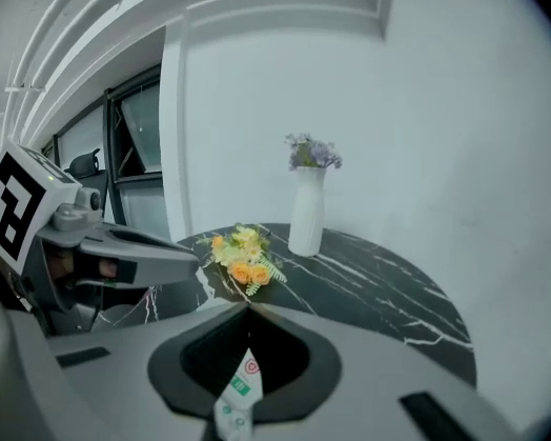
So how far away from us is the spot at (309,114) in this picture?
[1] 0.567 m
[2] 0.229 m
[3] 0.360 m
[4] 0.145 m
[1] 0.567 m
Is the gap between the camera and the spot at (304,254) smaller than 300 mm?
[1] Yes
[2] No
[2] No
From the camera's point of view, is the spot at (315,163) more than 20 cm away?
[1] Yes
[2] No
[1] Yes
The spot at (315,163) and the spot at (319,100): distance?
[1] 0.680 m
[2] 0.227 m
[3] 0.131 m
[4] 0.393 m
[4] 0.393 m
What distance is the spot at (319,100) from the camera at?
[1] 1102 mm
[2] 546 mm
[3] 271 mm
[2] 546 mm
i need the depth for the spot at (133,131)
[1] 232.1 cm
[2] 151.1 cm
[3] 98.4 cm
[3] 98.4 cm
